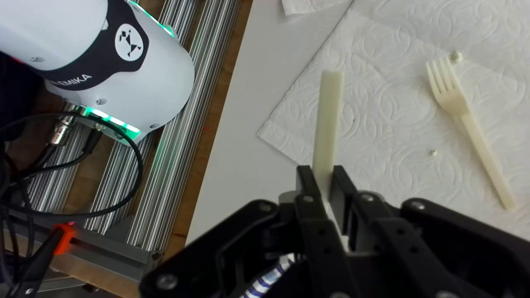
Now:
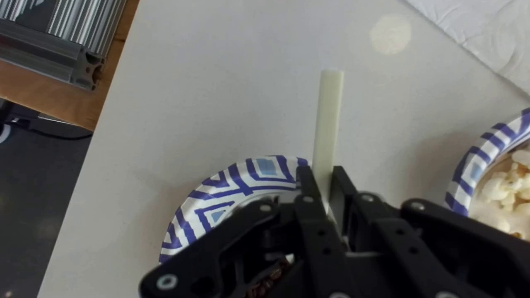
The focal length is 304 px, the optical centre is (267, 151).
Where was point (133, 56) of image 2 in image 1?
hidden
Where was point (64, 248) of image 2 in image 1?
out of view
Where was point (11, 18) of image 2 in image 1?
[102, 232]
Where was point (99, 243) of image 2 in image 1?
out of view
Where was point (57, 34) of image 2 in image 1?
[132, 243]
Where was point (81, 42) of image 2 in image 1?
[149, 247]
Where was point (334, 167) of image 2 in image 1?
on the gripper
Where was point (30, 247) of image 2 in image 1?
out of view
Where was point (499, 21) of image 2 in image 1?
hidden
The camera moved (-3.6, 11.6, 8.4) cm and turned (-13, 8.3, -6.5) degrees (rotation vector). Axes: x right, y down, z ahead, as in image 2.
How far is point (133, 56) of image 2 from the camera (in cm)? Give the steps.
In image 1: hidden, so can't triangulate
Depth ≈ 24.1 cm
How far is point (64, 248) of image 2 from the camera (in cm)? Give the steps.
In image 1: out of view, so can't triangulate
Depth ≈ 23.9 cm
